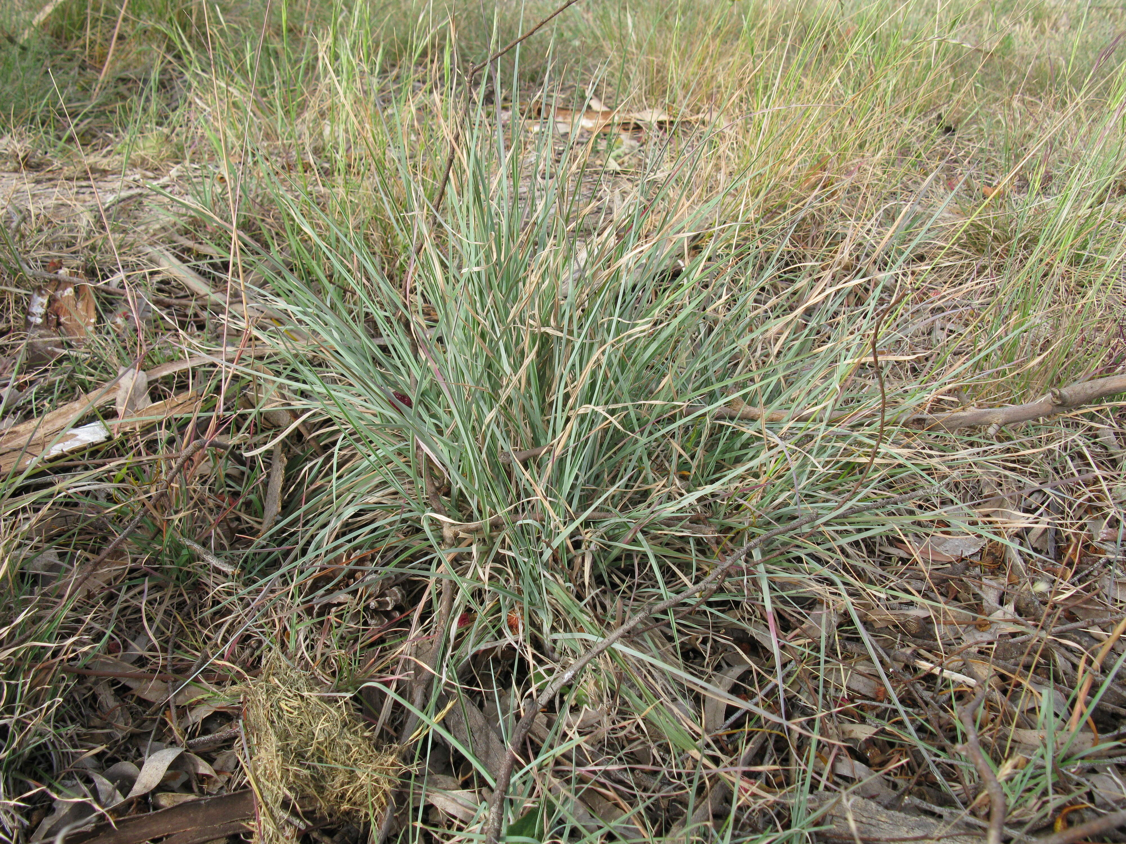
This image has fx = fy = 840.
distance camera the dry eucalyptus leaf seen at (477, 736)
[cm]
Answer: 59.9 cm.
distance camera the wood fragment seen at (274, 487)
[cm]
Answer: 70.6 cm.
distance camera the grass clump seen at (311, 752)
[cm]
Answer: 54.8 cm.
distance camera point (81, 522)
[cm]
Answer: 64.6 cm.
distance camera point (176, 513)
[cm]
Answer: 65.5 cm.
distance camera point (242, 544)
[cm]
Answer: 68.9 cm.
